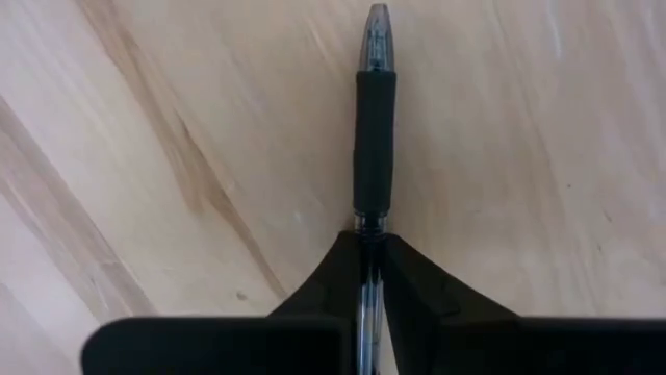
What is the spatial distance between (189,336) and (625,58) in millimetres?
83

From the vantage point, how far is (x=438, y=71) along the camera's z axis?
63 mm

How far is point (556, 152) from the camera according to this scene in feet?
0.220

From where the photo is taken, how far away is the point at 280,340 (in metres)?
0.035

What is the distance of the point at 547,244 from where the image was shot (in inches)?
2.97

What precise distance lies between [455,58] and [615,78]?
0.030 metres

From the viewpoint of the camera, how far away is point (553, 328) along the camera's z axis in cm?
3.4

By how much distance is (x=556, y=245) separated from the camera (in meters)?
0.075

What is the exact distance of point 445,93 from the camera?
6.4 cm

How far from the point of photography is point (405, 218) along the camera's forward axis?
0.242ft

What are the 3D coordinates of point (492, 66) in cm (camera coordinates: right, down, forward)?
(2.9, -2.3, 6.1)

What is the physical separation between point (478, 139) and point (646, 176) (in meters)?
0.037

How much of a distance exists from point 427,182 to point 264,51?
43mm

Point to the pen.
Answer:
(374, 146)

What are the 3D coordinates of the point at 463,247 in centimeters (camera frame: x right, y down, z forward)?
(2.9, 1.3, 7.6)
